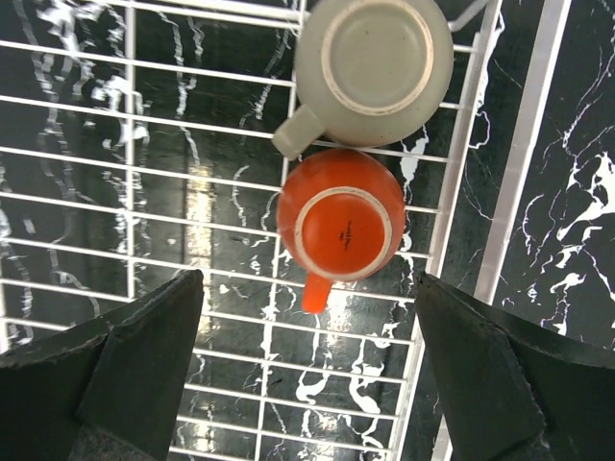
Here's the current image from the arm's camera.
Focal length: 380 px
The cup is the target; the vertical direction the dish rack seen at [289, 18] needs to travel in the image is down.
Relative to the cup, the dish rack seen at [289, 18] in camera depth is farther.
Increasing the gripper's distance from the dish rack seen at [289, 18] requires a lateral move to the right.
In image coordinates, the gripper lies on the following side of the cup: left.
